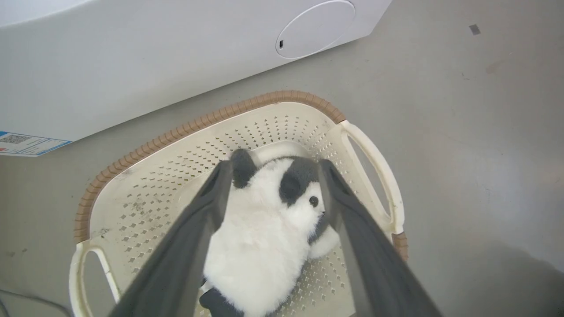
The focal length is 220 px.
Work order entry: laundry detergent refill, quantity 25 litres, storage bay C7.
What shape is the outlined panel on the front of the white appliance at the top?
An oval
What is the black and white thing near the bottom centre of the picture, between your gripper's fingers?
It is a fluffy stuffed toy that looks like a panda.
Give the depth of the basket at (198, 124) relative to the camera.
0.230 m.
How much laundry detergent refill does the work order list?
The work order lists 25 litres of laundry detergent refill.
Determine whether the surface at (280, 119) or the surface at (380, 59) is closer to the camera.
The surface at (280, 119).
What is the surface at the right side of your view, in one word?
Floor
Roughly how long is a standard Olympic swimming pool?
50 metres
